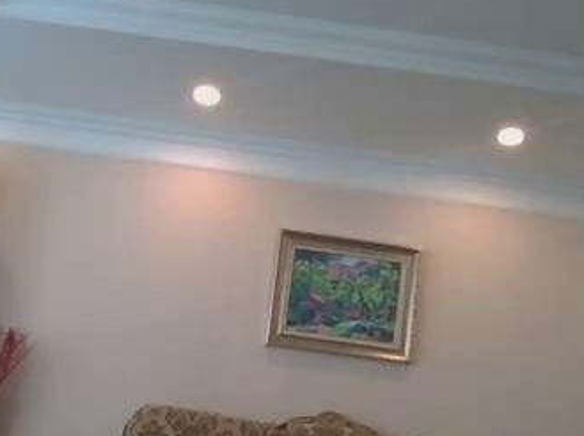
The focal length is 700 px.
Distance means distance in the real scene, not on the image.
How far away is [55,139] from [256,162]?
3.560ft

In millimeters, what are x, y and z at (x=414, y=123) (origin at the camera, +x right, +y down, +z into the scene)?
(574, -443, 3502)

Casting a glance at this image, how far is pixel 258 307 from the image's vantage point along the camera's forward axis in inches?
142.49

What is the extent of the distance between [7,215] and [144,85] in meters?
1.012

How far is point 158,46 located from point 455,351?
2121 mm

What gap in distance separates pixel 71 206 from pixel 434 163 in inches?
77.15

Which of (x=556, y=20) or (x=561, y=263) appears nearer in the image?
(x=556, y=20)

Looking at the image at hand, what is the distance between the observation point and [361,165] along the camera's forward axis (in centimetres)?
391.6

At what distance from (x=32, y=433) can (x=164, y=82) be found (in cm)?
183.4

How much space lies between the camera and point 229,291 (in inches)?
142.56

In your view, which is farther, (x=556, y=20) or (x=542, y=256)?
(x=542, y=256)

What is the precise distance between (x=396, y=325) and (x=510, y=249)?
0.760 meters

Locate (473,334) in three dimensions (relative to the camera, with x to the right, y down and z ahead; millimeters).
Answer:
(938, 615, 3741)

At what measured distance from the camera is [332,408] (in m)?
3.531

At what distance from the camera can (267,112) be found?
11.653 feet

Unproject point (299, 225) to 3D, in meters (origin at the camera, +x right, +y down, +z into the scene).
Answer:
(0.030, 0.049, 3.776)

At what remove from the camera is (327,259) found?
3.728m

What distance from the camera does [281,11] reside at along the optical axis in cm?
290.7

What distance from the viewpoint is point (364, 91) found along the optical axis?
324.1cm

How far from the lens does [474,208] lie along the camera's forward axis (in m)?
3.942
